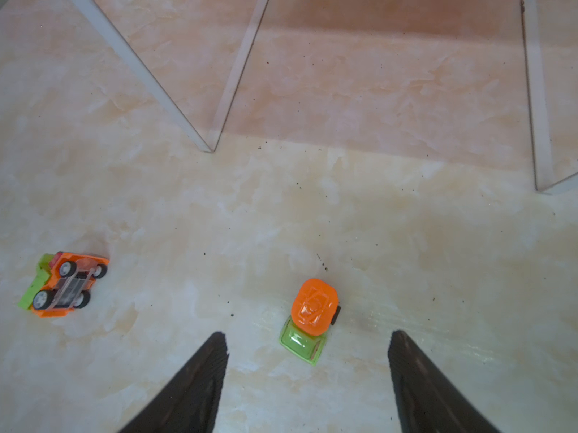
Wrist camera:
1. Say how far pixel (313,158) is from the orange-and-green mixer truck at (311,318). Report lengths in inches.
5.0 inches
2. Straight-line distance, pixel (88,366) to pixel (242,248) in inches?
5.5 inches
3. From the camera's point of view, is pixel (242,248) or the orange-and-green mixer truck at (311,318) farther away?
pixel (242,248)
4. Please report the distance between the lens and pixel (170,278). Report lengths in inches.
8.2 inches
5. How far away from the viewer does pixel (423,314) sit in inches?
6.6 inches
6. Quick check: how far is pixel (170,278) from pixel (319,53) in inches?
9.7 inches
